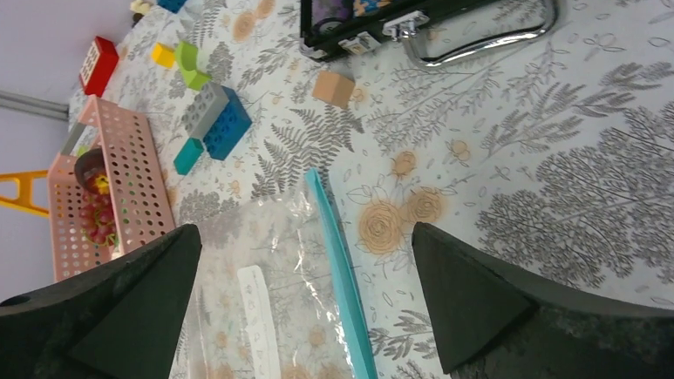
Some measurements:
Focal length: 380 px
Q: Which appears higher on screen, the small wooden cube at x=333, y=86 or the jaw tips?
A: In the picture, the small wooden cube at x=333, y=86 appears higher than the jaw tips.
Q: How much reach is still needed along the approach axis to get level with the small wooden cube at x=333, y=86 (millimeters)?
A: Close to 198 millimeters.
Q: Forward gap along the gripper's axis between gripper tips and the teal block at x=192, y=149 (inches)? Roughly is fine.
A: That'd be 10 inches.
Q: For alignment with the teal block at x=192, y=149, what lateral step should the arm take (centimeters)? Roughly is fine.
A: Maybe 15 centimeters to the left.
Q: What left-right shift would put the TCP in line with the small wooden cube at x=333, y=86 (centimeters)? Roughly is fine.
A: Something like 2 centimeters to the right.
